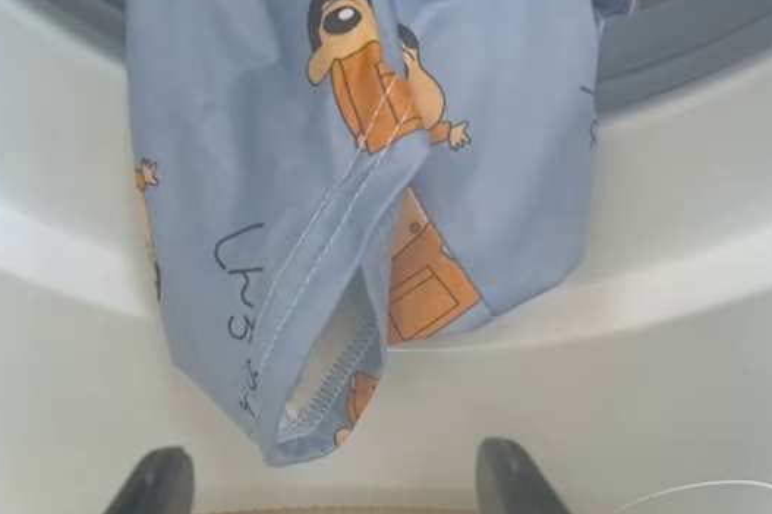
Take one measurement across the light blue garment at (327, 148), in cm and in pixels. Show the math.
True size ≈ 12.0 cm
Edge pixels: (136, 186), (592, 97)
Apparent size = √((592 - 136)² + (186 - 97)²) = 465 px
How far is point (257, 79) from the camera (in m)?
0.18
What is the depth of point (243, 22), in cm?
17.4
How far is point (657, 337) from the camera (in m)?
0.26
